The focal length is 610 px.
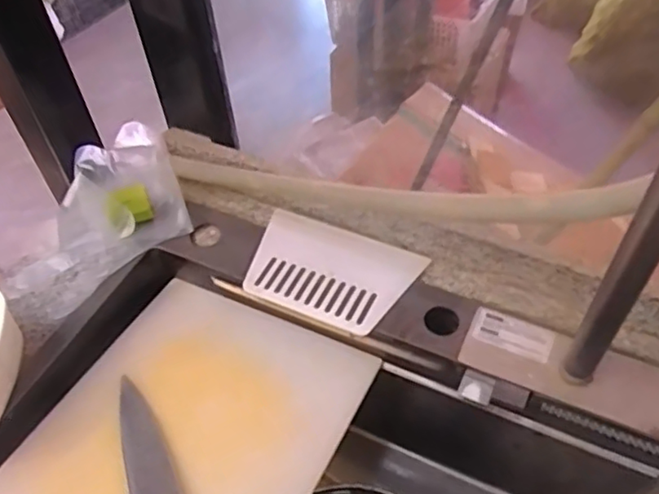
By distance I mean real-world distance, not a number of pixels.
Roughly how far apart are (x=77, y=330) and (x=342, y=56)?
136.4 centimetres

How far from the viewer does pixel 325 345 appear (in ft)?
2.248

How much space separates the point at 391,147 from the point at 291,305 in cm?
73.3

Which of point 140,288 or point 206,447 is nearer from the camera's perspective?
point 206,447

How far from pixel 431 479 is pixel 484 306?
10.36 inches

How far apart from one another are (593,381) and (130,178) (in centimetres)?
58.0

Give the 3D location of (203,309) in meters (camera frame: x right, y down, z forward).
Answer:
(-0.152, 0.076, 0.732)

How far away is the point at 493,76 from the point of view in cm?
175.2

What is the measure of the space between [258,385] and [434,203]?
27.3 centimetres

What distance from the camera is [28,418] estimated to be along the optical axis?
23.26 inches

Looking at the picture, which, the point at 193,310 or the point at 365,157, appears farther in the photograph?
the point at 365,157

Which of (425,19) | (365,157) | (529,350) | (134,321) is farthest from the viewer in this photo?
(425,19)

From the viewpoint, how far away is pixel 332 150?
1.319 metres

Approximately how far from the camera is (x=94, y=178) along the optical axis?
723 millimetres

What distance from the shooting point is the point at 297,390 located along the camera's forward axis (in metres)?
0.645

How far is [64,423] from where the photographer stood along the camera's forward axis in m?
0.596

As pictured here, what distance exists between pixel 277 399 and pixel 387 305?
0.501 ft

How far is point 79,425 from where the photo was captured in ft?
1.955

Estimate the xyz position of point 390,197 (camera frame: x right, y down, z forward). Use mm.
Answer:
(58, -46, 576)

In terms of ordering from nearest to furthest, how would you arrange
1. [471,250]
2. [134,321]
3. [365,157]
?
1. [471,250]
2. [134,321]
3. [365,157]

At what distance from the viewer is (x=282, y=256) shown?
0.692 metres

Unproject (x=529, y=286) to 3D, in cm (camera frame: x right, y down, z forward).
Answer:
(20.9, 4.2, 62.9)

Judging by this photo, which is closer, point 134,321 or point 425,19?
point 134,321
